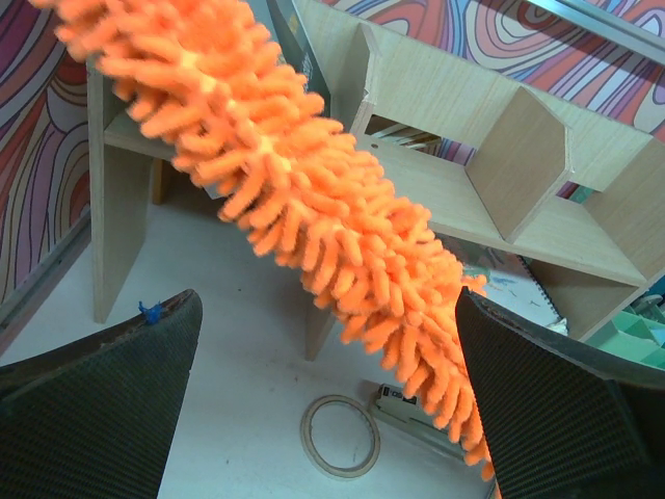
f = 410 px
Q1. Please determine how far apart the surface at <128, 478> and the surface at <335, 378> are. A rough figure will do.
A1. approx 0.44 m

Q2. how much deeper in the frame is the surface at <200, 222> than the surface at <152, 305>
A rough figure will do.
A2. by 0.14 m

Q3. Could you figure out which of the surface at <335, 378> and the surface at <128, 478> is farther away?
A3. Farther: the surface at <335, 378>

